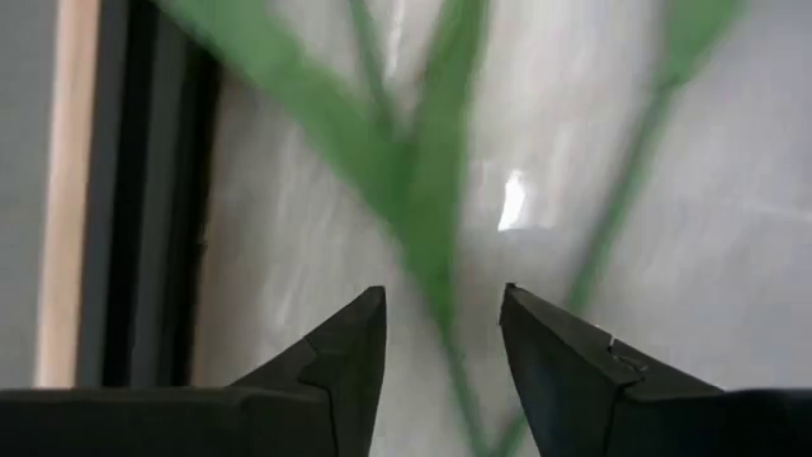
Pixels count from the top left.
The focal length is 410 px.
**Question:** is the gripper's straight-ahead path within 13 mm of the green leaf at pixel (419, 191)?
A: Yes
B: No
**Answer:** B

**Question:** Which vertical image direction gets the gripper lined up with the stem at pixel (457, 381)?
A: up
B: down
**Answer:** B

